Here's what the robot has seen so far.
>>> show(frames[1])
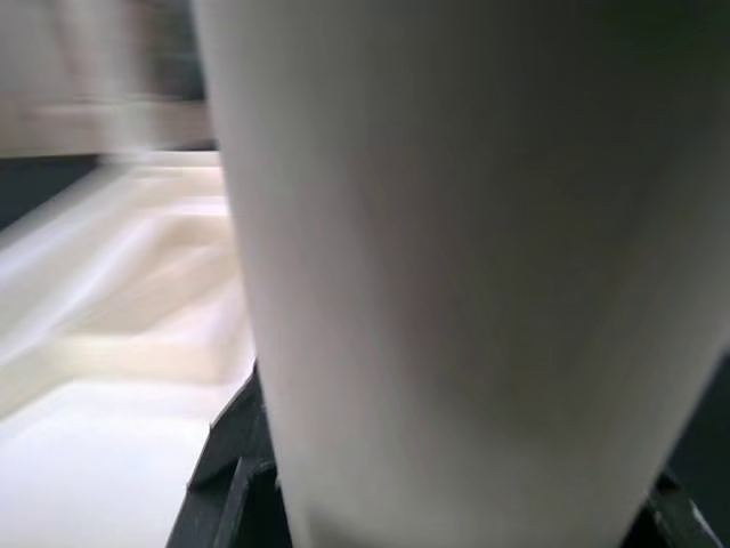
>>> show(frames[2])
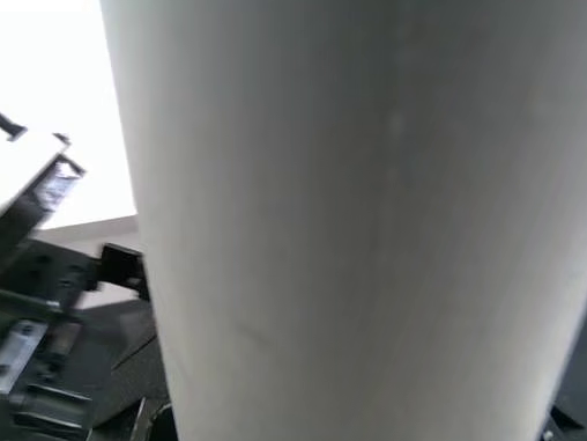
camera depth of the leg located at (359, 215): 4.5 centimeters
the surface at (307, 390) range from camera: 5.7 centimeters
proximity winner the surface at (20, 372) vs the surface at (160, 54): the surface at (160, 54)
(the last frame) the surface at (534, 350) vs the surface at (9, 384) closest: the surface at (534, 350)
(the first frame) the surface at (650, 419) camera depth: 6.0 centimeters
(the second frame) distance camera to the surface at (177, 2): 4.3 centimeters
